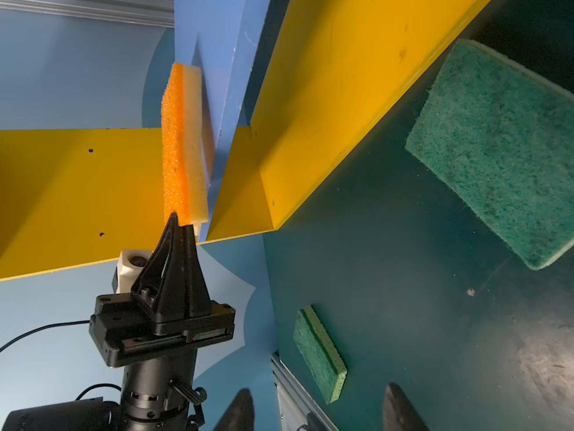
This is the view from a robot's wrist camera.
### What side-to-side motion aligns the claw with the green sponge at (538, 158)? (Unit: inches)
Around 4.5 in to the right.

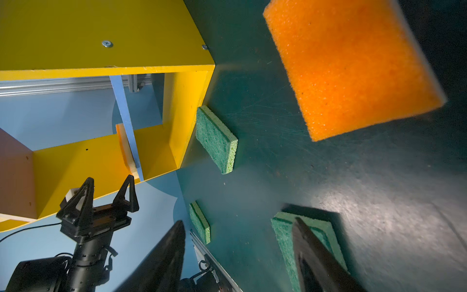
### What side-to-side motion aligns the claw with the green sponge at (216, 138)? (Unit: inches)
Around 1.1 in to the left.

